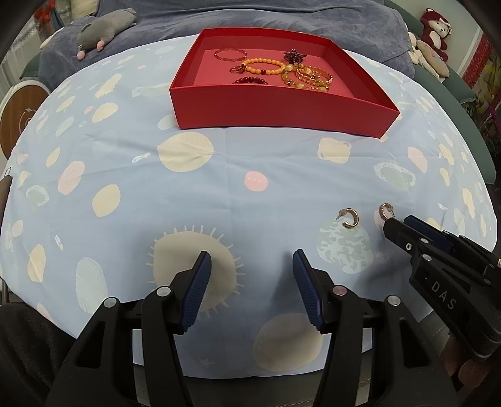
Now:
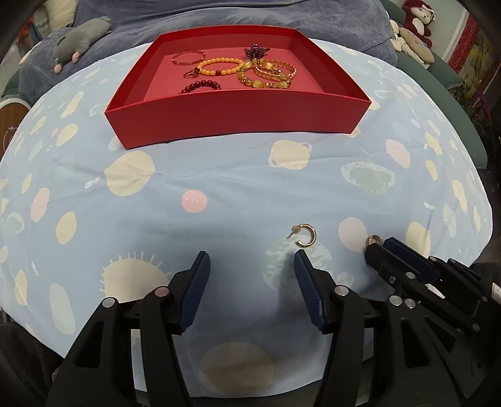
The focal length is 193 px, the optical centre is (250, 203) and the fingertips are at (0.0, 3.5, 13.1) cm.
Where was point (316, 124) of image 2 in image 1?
[352, 127]
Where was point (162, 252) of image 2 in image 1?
[223, 226]
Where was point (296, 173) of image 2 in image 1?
[340, 166]
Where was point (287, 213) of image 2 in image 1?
[334, 198]
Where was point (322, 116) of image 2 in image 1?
[359, 120]
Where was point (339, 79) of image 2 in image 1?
[370, 89]
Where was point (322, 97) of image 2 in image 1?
[358, 103]
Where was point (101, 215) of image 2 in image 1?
[153, 188]
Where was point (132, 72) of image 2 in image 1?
[187, 58]
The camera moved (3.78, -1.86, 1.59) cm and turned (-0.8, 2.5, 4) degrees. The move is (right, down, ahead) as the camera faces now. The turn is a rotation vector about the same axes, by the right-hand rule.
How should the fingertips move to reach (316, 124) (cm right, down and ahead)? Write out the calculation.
Match in image 1: (352, 127)
Lens distortion: too large to triangulate
Estimated depth ~ 16.9 cm
Right of the camera ~ 6.4 cm
Down from the camera ~ -7.7 cm
Offset = (right, down, depth) - fingertips = (6.4, -7.7, 16.9) - (0.0, 3.5, 13.1) = (6.4, -11.2, 3.8) cm
Between the fingers? no
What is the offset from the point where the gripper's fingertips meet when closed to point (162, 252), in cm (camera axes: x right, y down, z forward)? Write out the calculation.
Match in image 1: (223, 226)
Lens distortion: too large to triangulate
Estimated depth ~ 12.3 cm
Right of the camera ~ -6.2 cm
Down from the camera ~ 3.5 cm
Offset = (right, down, depth) - fingertips = (-6.2, 3.5, 12.3) - (0.0, 3.5, 13.1) = (-6.2, 0.0, -0.8) cm
Between the fingers? no
